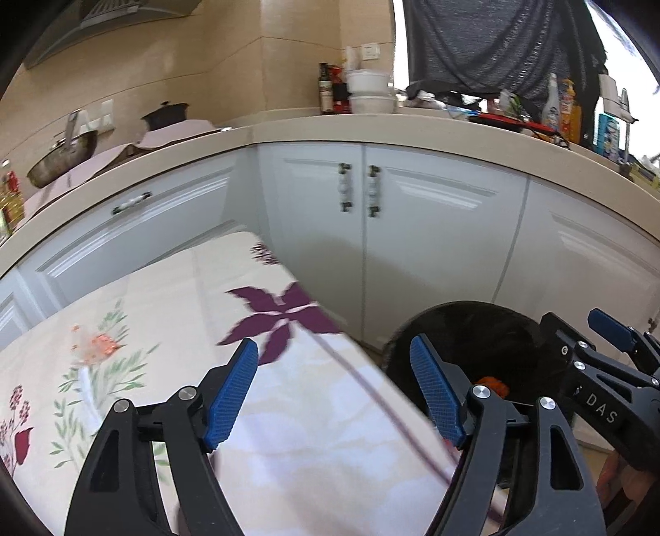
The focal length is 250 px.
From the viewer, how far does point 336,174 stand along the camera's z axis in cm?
57.3

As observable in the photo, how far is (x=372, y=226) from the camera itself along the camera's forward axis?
0.589 metres

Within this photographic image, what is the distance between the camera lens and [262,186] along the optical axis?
784 millimetres

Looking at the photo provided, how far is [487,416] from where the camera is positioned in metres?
0.058

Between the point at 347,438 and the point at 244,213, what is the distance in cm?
77.2

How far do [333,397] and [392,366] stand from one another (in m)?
0.126

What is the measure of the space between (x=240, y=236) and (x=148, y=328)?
21.7 centimetres

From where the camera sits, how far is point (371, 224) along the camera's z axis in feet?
1.929

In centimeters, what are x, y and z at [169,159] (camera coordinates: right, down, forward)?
(-42.2, -30.2, 49.9)

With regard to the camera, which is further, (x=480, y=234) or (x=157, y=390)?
(x=480, y=234)

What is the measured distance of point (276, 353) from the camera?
20.6cm

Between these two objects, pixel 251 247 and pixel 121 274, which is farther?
pixel 121 274

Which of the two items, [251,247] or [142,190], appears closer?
[251,247]

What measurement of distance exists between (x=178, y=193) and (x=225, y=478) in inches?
26.79

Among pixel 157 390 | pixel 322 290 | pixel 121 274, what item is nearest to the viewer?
pixel 157 390

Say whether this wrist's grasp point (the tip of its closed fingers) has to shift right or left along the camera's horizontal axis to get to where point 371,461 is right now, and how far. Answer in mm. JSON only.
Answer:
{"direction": "right", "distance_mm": 24}

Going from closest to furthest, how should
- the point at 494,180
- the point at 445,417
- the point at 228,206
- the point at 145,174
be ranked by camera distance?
the point at 445,417, the point at 494,180, the point at 145,174, the point at 228,206

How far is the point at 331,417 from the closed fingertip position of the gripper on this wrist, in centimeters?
6.9

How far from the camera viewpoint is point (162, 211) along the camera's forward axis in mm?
552

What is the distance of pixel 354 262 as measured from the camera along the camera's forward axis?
68.5cm

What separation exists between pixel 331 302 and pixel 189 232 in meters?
0.513

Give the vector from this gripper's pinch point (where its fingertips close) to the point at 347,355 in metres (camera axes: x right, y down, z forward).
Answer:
(0.011, 0.030, 0.072)

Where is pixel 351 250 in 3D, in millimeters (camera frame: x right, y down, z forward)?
(46, -71, 673)

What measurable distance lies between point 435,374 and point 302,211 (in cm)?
68.3

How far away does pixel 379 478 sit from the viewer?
0.118m

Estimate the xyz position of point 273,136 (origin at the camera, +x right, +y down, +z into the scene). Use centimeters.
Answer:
(-16.9, -39.3, 61.5)

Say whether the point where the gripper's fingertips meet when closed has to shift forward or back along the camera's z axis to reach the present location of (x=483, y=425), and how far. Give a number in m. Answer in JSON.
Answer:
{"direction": "back", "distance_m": 0.076}
